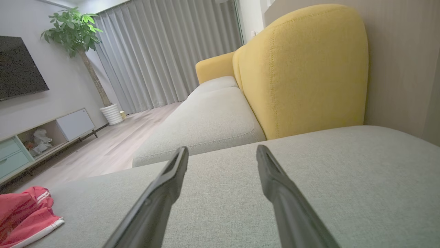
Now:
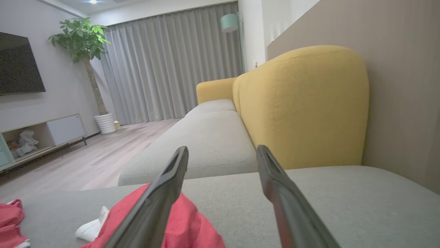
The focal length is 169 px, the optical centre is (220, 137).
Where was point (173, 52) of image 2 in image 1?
[167, 33]
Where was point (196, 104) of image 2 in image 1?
[197, 84]
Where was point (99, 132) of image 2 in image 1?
[107, 123]
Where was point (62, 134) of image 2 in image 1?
[73, 129]
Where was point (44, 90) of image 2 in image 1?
[47, 88]
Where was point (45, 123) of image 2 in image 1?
[55, 121]
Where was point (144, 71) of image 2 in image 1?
[140, 56]
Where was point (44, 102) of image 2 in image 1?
[50, 100]
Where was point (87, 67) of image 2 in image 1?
[84, 60]
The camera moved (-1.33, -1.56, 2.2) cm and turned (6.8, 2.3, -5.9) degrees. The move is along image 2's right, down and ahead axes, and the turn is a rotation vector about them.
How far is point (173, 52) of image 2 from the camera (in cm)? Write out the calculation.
In image 1: (167, 33)
Lens distortion: small
Corrected for the turn = (167, 33) rotated by (-6.8, -2.3, 5.9) degrees = (173, 53)
Shift in y = 53 - 52 = 1 px, too small to triangulate
Depth ≈ 350.1 cm
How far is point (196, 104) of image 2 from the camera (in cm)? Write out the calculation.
In image 1: (197, 84)
Lens distortion: small
Corrected for the turn = (197, 84) rotated by (-6.8, -2.3, 5.9) degrees = (195, 103)
Shift in x = 195 - 196 = -1 px, too small to triangulate
Depth ≈ 379.2 cm
